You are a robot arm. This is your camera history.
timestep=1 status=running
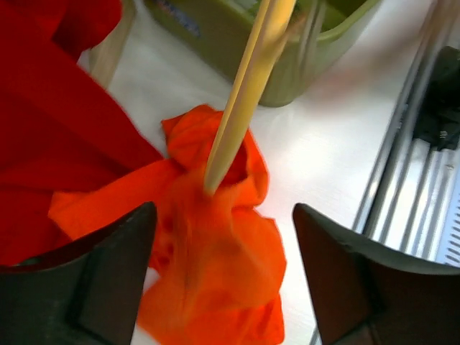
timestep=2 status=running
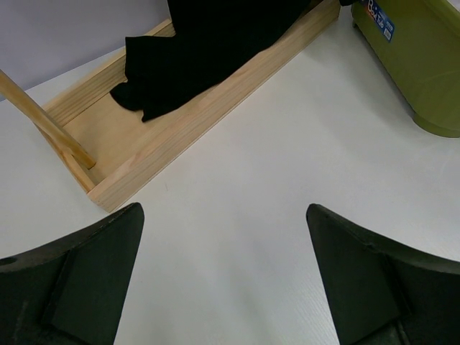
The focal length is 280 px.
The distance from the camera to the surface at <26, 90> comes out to 23.8 in.
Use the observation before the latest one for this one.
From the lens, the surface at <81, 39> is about 11.1 in away.
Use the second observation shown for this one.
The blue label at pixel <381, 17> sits 16.6 in from the camera.
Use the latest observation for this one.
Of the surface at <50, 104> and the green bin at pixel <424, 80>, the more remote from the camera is the surface at <50, 104>.
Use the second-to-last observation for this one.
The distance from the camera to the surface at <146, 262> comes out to 5.1 in.
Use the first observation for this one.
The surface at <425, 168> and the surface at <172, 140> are 15.1 in apart.
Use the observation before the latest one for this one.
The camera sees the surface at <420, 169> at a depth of 16.9 in.
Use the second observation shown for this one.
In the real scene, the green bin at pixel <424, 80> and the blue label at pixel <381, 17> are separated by 5.1 in, point to point.
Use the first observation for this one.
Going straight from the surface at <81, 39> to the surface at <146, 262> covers 10.3 in.
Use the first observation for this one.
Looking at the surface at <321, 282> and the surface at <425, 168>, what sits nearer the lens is the surface at <321, 282>.
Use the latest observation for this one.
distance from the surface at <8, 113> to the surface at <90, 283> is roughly 25.8 in
